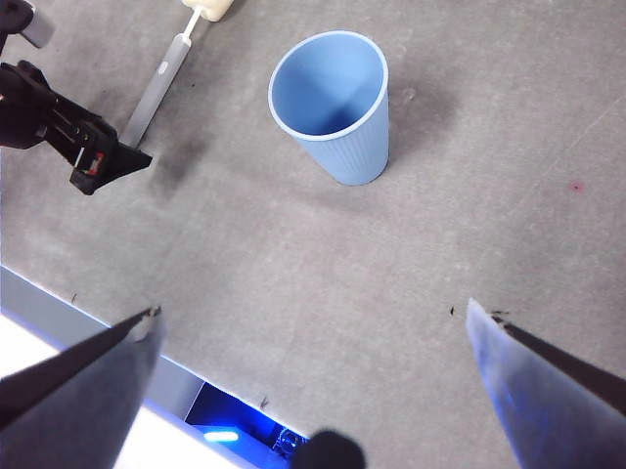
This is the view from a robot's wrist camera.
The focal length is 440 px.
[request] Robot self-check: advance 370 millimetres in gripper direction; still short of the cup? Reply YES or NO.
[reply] NO
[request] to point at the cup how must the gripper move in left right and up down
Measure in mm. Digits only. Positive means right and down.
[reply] 6, -47
